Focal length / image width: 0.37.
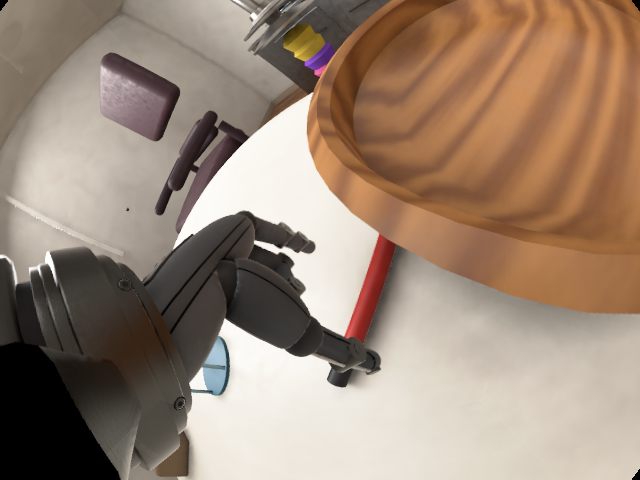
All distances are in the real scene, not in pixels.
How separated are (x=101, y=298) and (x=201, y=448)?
1.563 feet

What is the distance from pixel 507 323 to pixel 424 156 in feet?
0.434

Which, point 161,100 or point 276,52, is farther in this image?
point 276,52

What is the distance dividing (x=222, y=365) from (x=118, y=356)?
1.074 ft

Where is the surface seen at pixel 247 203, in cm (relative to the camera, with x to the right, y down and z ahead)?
(-13.7, -6.9, 43.0)

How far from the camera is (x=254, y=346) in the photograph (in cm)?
26.4

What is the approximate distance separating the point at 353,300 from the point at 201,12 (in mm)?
3456

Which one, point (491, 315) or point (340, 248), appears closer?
point (491, 315)

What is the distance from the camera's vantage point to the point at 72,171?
4.366 ft

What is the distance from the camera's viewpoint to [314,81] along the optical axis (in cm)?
201.6

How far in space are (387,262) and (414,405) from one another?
0.106 metres

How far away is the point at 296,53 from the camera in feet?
1.974

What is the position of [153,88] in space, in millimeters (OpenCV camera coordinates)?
(-987, -898, 955)

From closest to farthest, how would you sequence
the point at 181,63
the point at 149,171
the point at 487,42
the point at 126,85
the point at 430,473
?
the point at 430,473 < the point at 487,42 < the point at 126,85 < the point at 149,171 < the point at 181,63

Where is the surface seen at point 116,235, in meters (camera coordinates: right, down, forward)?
(-1.977, -0.044, 1.707)

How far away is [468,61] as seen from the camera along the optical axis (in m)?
0.157

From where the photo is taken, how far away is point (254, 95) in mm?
2944

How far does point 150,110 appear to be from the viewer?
111.9 centimetres

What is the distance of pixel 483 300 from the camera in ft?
0.395

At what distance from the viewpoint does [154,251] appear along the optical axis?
6.537 feet

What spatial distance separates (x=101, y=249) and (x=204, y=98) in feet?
7.067

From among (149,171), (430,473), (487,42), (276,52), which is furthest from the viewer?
(149,171)
